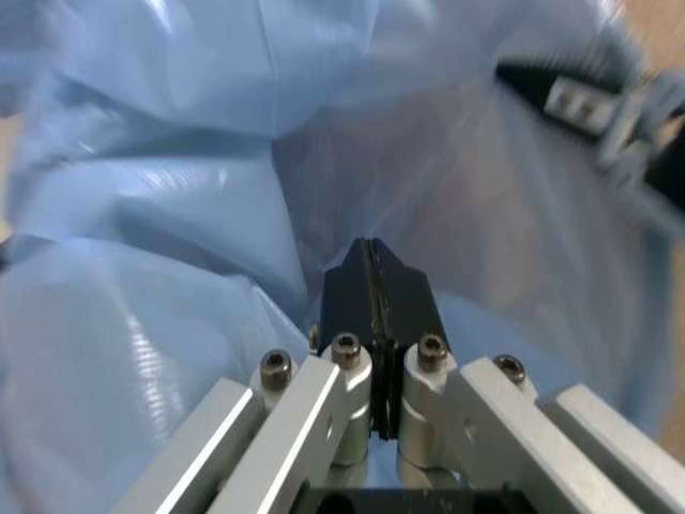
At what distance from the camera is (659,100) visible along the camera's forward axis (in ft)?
0.420

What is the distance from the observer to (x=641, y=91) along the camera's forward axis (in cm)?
13.1

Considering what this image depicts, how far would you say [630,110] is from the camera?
13.3cm

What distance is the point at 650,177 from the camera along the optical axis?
133 mm

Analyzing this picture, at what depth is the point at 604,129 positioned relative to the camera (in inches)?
5.70

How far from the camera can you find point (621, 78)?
5.43 inches
